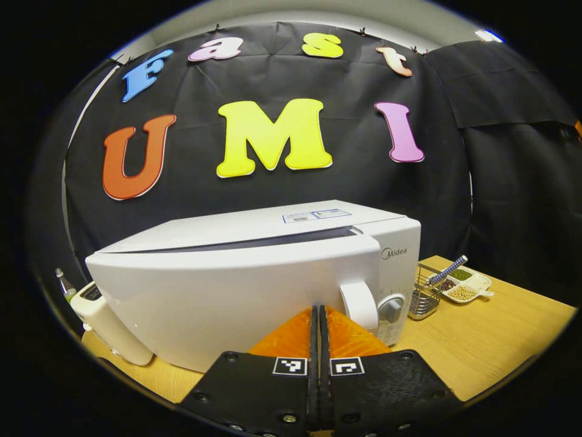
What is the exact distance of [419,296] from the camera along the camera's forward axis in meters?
0.269

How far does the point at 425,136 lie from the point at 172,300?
0.914m

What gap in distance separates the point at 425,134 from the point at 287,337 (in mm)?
873

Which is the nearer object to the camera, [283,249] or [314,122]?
[283,249]

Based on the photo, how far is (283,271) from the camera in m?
0.126

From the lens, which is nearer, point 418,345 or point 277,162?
point 418,345

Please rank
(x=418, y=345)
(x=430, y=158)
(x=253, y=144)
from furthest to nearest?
(x=430, y=158), (x=253, y=144), (x=418, y=345)

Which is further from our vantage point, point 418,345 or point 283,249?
point 418,345

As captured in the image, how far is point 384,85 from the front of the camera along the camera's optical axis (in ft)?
1.838

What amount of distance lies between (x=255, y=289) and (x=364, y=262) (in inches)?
3.18

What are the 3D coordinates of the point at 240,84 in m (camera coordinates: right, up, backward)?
(-0.198, 0.515, -0.501)

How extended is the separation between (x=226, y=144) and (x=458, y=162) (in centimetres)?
93.6

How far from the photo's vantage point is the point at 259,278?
126 millimetres

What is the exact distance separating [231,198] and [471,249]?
1.046 m

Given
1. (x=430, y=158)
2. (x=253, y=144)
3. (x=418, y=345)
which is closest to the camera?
(x=418, y=345)

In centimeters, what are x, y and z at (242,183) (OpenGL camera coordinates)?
(-14.4, 11.3, -54.3)

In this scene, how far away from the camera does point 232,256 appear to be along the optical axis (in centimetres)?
13.2

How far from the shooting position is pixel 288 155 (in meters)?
0.558

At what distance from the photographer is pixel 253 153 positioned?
54.3 centimetres

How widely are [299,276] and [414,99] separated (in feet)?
2.989

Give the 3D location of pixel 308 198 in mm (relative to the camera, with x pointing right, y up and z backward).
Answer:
(53, 69, -578)

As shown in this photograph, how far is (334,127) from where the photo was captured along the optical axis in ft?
1.864

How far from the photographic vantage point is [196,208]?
1.699 ft
